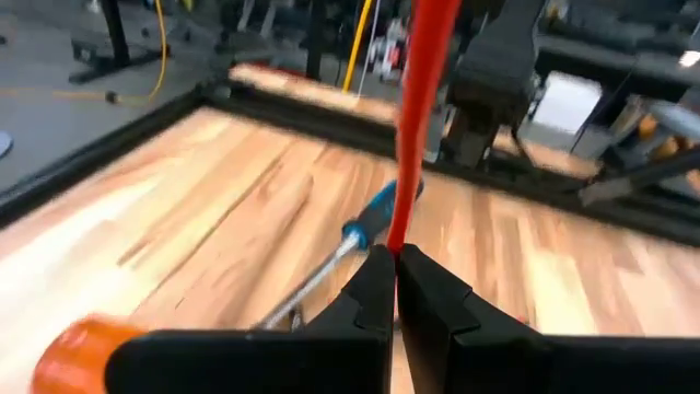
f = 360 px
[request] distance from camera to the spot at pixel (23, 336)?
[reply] 223 mm.
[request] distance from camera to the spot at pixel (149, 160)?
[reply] 385 mm.
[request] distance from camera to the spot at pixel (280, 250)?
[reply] 315 mm.
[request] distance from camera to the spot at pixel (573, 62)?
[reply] 676 mm.
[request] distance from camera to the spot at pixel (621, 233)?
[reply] 422 mm.
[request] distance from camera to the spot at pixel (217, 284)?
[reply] 277 mm.
